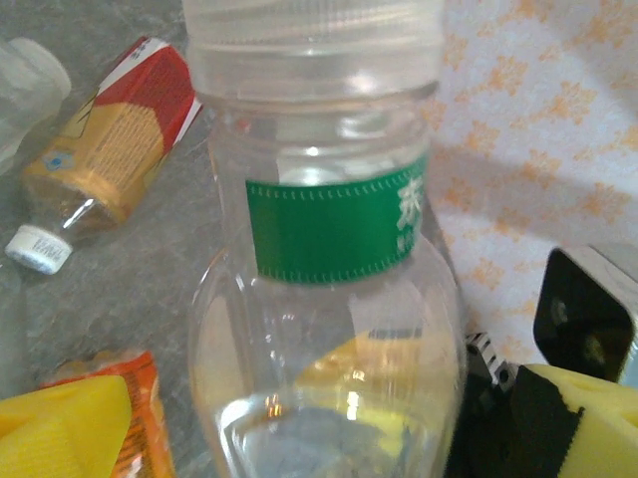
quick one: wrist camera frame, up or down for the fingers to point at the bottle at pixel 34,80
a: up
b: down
a
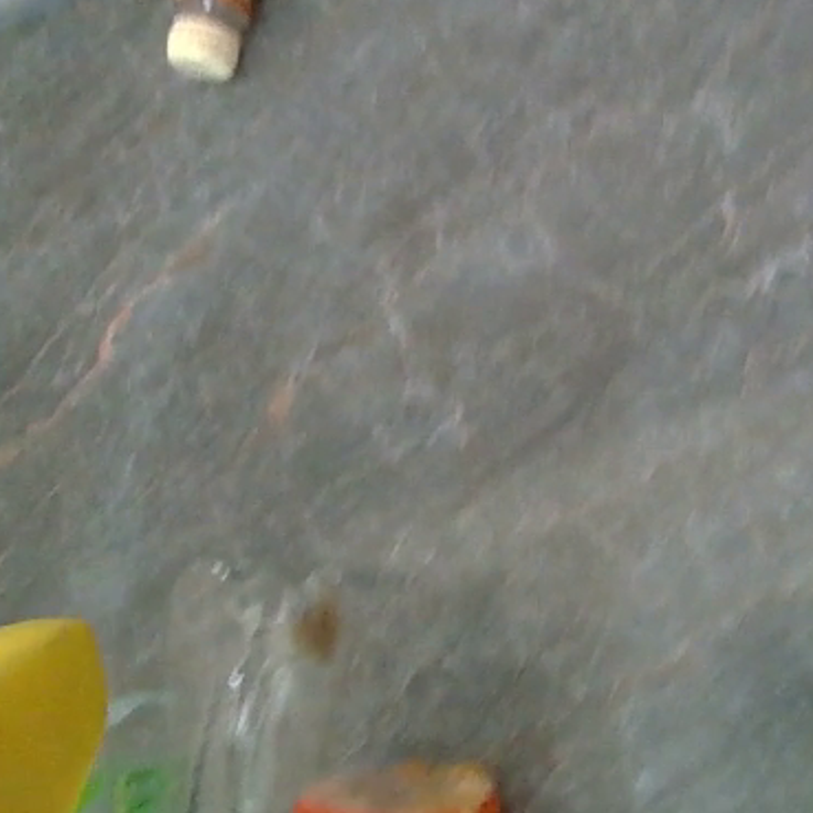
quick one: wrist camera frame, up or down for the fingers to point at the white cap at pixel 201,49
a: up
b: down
a
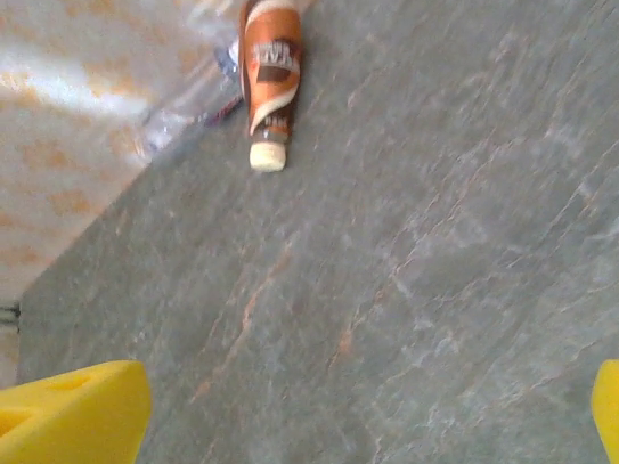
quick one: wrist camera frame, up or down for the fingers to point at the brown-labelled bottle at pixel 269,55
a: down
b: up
b
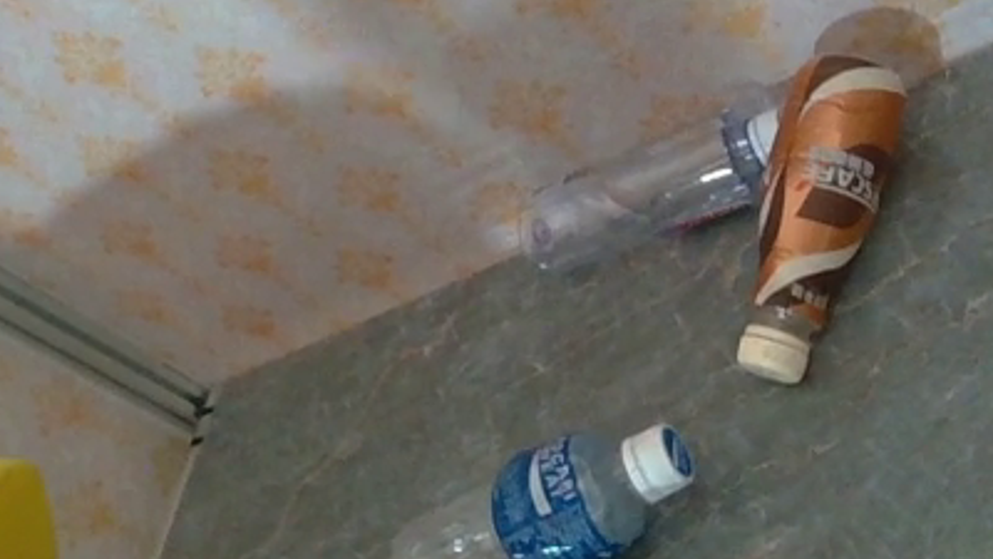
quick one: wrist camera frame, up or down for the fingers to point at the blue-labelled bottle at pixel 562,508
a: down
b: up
a
